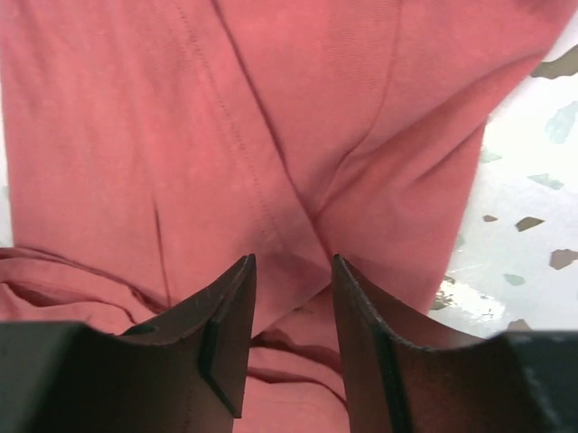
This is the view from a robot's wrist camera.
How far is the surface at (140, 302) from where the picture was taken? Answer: about 19.7 centimetres
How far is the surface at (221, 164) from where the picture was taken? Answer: about 16.2 centimetres
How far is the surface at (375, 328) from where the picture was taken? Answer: about 7.5 centimetres
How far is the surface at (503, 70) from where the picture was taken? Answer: about 12.7 centimetres
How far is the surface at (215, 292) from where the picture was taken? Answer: about 10.0 centimetres
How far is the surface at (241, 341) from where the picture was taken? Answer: about 10.8 centimetres
